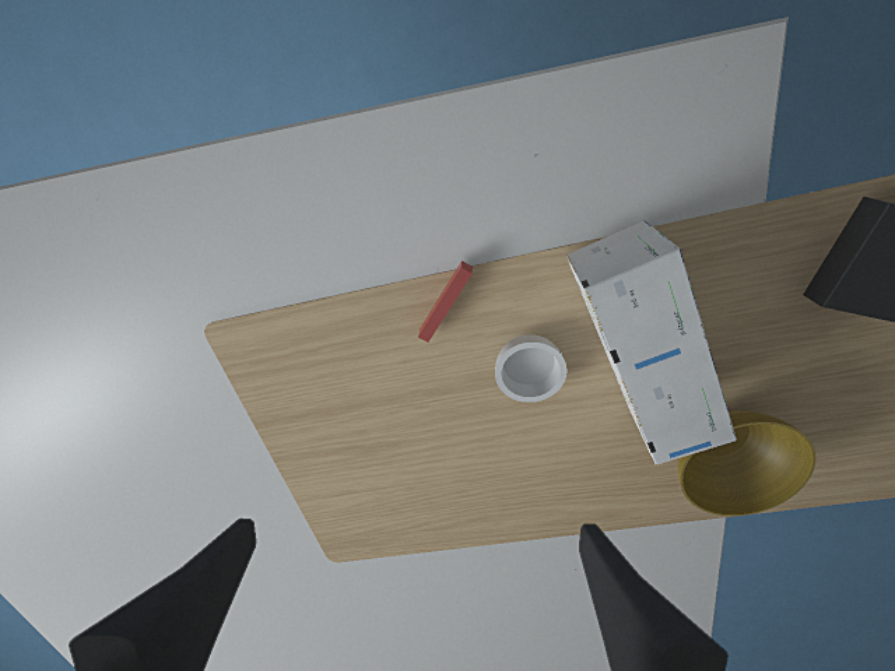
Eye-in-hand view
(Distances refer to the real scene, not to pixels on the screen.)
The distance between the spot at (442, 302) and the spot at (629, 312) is 12.1 cm.
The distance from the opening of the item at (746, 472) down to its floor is 4.0 cm.
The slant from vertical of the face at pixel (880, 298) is 90°.
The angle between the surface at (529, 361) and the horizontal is 0°.
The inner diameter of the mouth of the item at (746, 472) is 8.9 cm.
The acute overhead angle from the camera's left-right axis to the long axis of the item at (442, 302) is 60°.
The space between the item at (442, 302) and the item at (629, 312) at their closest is 6.3 cm.
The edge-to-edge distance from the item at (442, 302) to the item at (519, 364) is 5.0 cm.
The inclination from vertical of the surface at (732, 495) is 24°.
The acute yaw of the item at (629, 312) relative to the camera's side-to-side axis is 63°.
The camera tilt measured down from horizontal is 62°.
